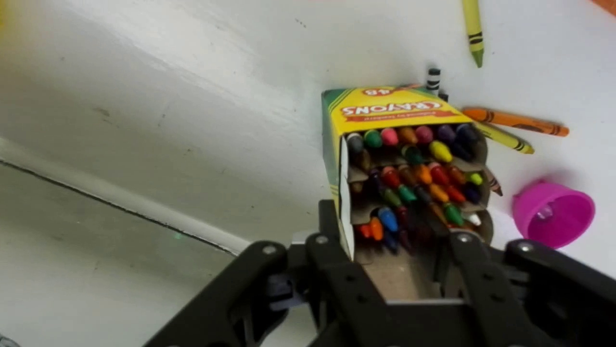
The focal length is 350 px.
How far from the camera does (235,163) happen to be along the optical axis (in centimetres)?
27.7

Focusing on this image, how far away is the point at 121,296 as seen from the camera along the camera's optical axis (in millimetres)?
335

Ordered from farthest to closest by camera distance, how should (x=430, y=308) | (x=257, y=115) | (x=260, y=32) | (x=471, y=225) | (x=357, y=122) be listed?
(x=257, y=115) → (x=260, y=32) → (x=357, y=122) → (x=471, y=225) → (x=430, y=308)

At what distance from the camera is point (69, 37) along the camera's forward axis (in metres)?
0.227

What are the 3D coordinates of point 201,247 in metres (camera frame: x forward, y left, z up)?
(0.313, 0.096, -0.063)

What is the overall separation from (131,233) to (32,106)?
119 millimetres

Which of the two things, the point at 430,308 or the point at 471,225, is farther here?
the point at 471,225

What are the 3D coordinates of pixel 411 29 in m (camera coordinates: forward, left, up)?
(0.238, -0.068, 0.099)

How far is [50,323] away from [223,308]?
14.07 inches

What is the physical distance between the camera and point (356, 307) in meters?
0.085

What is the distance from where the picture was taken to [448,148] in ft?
0.574

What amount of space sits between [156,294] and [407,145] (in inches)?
11.14

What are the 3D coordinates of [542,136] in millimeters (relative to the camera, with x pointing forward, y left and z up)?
(284, -186, 32)

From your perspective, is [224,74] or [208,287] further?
[224,74]

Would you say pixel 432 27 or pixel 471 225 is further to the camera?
pixel 432 27

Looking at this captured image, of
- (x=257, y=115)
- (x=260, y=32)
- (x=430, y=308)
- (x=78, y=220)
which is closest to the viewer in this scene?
(x=430, y=308)

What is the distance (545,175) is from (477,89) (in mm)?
108

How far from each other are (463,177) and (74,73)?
0.252 meters

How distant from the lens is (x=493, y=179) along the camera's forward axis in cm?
29.8

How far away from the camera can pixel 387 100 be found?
0.220 m

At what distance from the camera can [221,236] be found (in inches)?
12.25

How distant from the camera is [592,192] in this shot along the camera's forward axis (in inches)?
12.32
